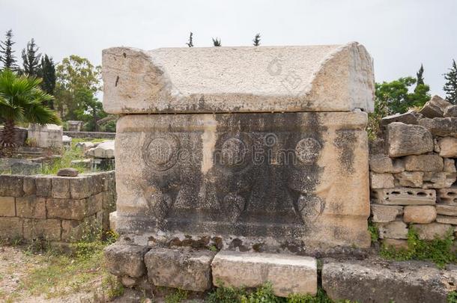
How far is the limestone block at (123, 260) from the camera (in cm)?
264.3
